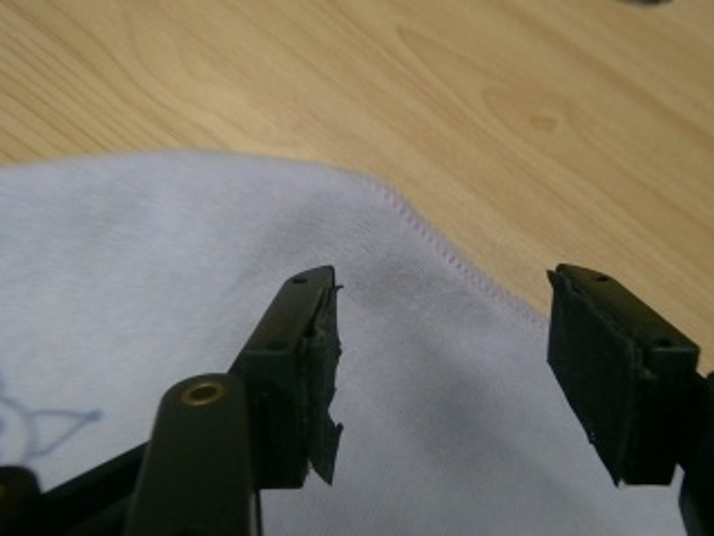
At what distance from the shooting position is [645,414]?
0.220ft

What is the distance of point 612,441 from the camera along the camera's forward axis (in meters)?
0.073

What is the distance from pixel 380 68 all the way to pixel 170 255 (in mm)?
95

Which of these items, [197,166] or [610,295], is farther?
[197,166]

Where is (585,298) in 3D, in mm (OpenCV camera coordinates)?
(41, 5, 84)

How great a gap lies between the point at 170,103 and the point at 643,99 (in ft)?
0.553

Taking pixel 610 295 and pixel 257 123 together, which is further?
pixel 257 123

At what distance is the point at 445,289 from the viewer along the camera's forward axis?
14.6 cm

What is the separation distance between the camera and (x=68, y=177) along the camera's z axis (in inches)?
6.07

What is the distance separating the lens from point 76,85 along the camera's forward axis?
0.165 meters

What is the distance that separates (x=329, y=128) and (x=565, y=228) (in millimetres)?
85

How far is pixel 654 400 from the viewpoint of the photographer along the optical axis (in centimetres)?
6.6

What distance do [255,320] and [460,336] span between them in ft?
0.195

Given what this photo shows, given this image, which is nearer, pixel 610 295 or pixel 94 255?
pixel 610 295

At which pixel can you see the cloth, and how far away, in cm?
(155, 244), 14.8 cm

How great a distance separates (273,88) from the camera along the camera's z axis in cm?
16.7

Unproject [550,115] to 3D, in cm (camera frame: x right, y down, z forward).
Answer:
(7.0, -5.5, 16.8)

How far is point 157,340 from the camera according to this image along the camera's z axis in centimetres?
13.9
